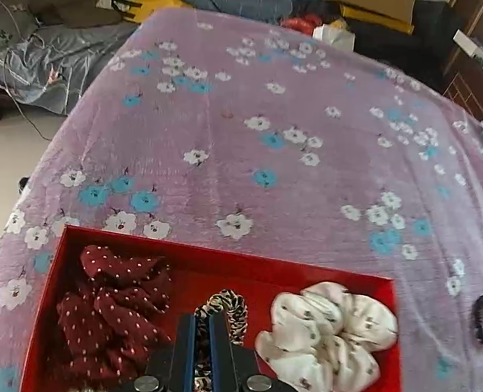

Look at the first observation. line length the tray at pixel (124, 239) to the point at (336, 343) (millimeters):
150
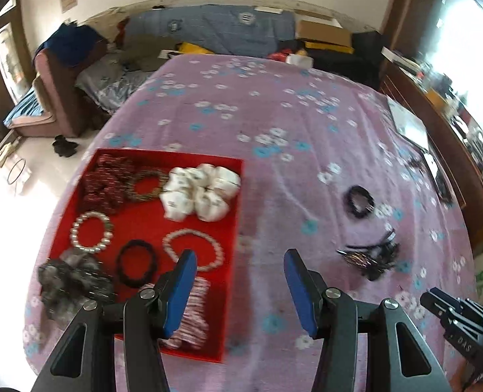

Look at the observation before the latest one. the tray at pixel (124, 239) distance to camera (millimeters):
177
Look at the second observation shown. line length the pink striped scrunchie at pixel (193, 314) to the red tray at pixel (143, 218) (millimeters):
138
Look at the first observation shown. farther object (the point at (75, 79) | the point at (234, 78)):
point at (75, 79)
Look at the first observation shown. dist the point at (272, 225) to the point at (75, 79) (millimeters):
1086
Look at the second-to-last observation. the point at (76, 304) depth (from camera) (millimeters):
143
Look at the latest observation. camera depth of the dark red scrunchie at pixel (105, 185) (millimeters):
229
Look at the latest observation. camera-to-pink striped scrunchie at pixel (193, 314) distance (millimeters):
162
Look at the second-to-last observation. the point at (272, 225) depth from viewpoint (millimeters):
254
